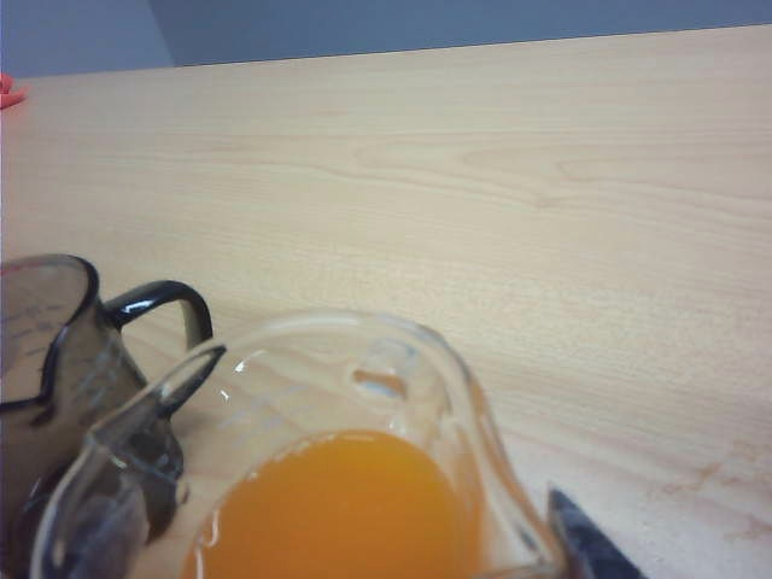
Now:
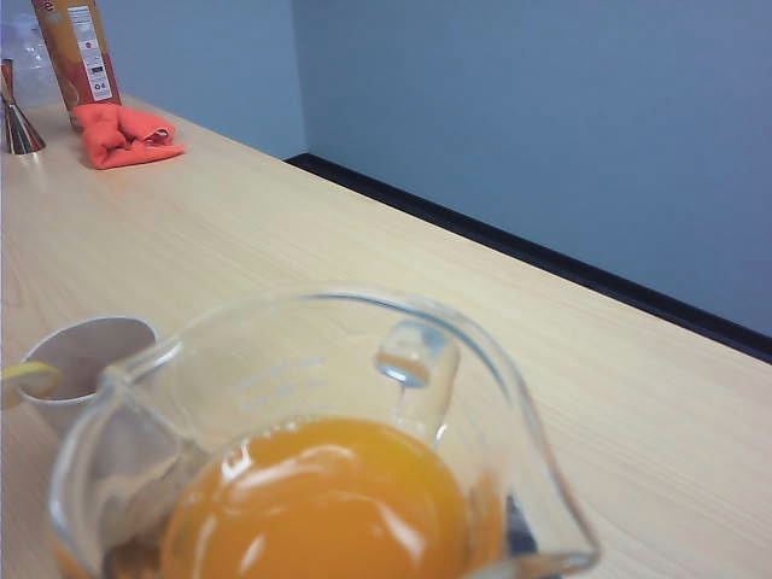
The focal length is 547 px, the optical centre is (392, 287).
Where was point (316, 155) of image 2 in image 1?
hidden
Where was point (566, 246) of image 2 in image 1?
hidden
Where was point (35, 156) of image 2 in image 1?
out of view
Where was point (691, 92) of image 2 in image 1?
out of view
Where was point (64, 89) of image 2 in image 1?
out of view
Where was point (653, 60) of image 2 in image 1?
out of view
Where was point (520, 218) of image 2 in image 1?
hidden
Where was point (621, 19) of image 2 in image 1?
out of view
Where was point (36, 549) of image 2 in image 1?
out of view
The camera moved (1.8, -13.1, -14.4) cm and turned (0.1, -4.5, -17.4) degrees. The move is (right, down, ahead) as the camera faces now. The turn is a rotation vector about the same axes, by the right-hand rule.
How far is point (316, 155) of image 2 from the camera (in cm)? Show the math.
Same point in image 1: hidden, so can't triangulate
Depth ≈ 252.2 cm
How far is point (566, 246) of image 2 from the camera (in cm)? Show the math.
Same point in image 1: hidden, so can't triangulate
Depth ≈ 175.2 cm
